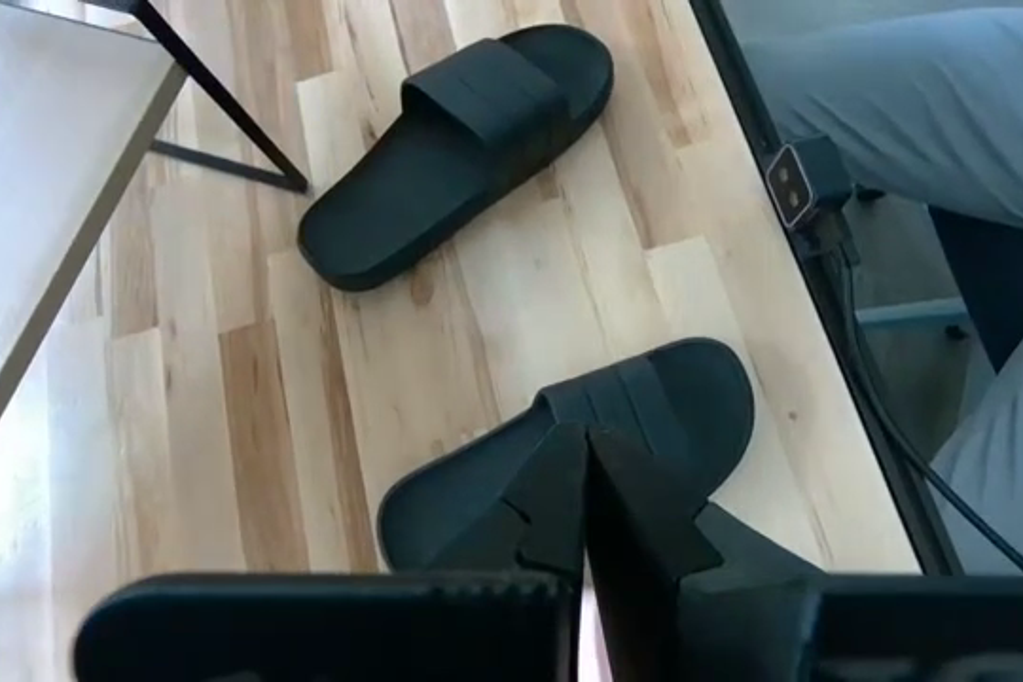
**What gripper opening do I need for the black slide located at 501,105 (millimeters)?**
99 mm

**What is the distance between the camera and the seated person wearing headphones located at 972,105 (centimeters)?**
58 cm

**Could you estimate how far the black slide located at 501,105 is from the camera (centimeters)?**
40 cm

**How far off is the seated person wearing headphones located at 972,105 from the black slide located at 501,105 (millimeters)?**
480 mm

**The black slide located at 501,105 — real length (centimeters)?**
26 cm

